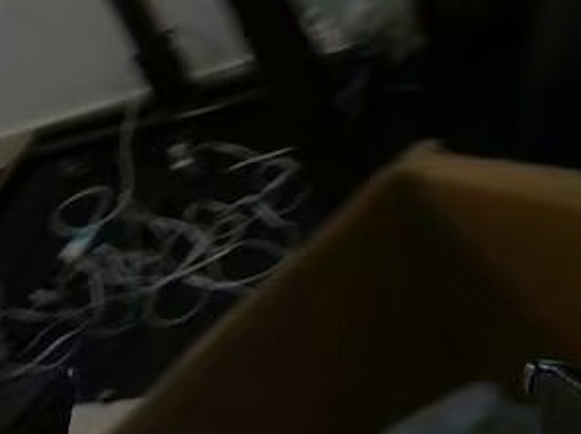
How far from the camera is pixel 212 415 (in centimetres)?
31.7

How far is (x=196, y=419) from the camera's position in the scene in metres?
0.312

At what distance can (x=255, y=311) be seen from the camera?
0.323 m

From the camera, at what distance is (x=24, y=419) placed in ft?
0.279

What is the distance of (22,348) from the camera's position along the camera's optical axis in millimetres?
1238

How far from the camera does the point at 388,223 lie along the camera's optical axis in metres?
0.355

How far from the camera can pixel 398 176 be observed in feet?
1.159

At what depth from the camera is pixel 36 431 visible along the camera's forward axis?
87 mm

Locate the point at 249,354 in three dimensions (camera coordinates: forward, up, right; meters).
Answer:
(0.323, -0.057, -0.017)

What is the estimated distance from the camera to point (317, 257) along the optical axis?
0.338 metres
